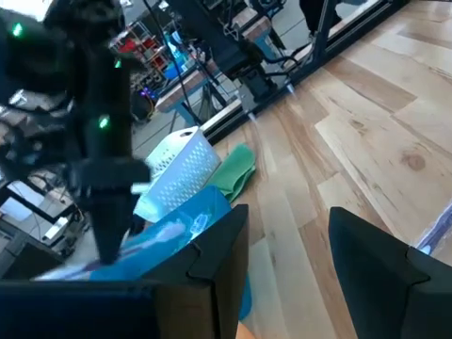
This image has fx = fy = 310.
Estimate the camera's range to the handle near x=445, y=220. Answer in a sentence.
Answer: I'd say 10 in.
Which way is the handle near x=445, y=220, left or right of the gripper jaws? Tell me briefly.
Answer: Right for the handle near x=445, y=220.
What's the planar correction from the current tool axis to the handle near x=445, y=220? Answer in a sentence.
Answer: Shift 6 in right and 3 in down.
